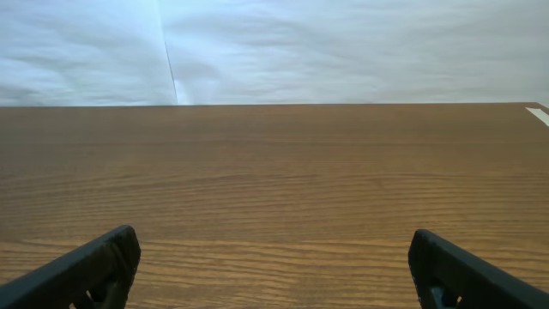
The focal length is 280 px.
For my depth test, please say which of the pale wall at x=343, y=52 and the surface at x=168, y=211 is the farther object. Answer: pale wall at x=343, y=52
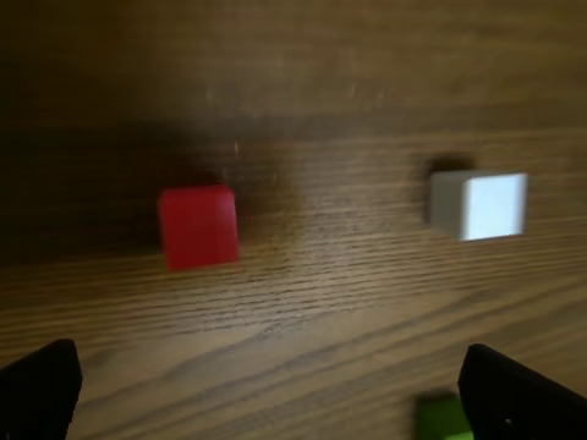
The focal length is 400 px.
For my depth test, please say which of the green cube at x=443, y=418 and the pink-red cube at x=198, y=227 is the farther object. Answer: green cube
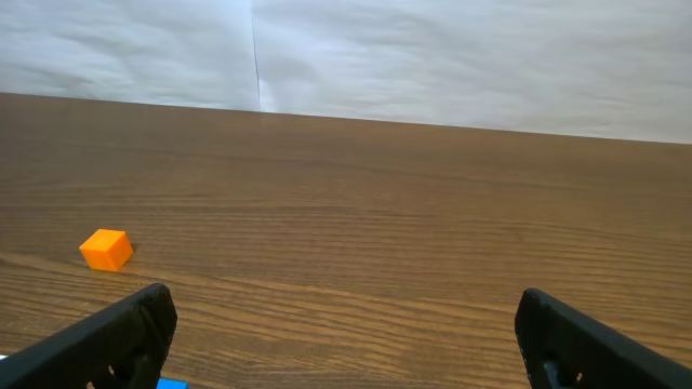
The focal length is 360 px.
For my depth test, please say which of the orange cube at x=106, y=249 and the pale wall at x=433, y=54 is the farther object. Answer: pale wall
